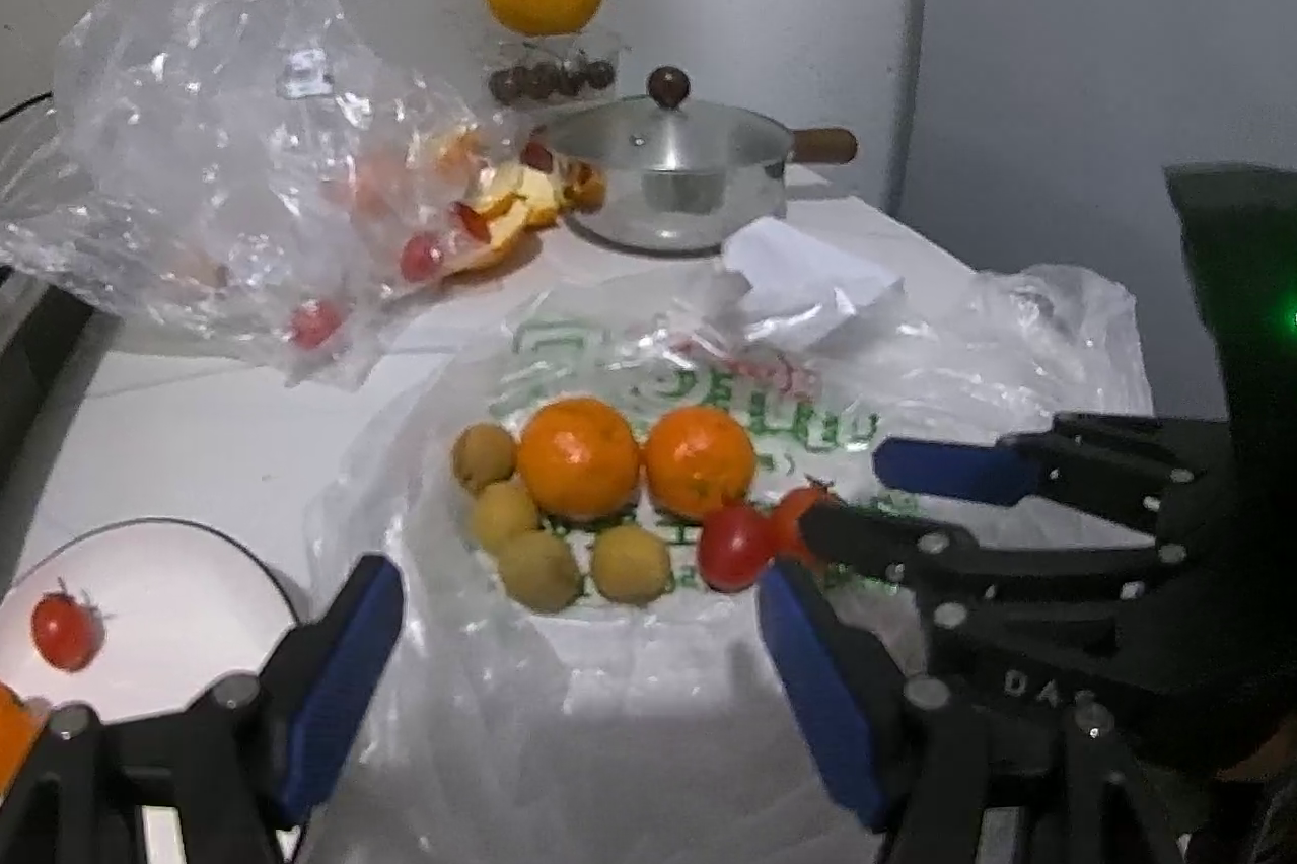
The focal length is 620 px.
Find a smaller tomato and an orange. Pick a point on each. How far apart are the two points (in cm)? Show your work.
Smaller tomato: pixel (734, 544), depth ≈ 19.5 cm
Orange: pixel (577, 447), depth ≈ 21.0 cm
Gap in the image plane ≈ 6.0 cm
Depth gap = 21.0 − 19.5 = 1.5 cm
Straight-line distance = √(gap in the image plane² + depth gap²) = √(6.0² + 1.5²) = 6.2 cm
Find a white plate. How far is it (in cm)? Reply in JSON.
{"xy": [194, 613], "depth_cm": 18.9}
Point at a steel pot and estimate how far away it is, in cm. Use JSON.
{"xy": [690, 173], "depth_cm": 33.8}
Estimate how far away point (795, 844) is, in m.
0.135
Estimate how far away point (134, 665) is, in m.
0.175
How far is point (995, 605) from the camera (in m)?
0.099
